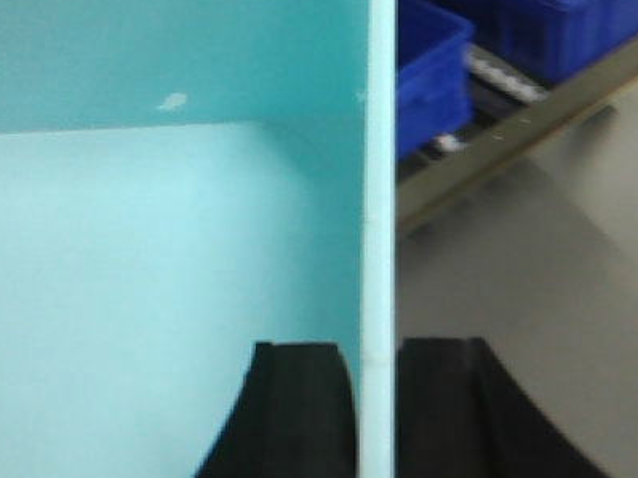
Prompt: Which of the two, point (275, 398) or point (72, 250), is further from the camera?
Response: point (72, 250)

Prompt: Does point (570, 34) lie farther from the camera than point (61, 130)? (yes/no)
Response: yes

Prompt: Point (122, 259) — depth? Report lengths in inches.
Response: approx. 9.5in

Prompt: Can you tell how far point (546, 19) is from the camera? Report lengths in inches.
Response: approx. 49.3in

Prompt: Need depth of point (245, 307) from the camera. Report lengths in inches.
Response: approx. 9.4in

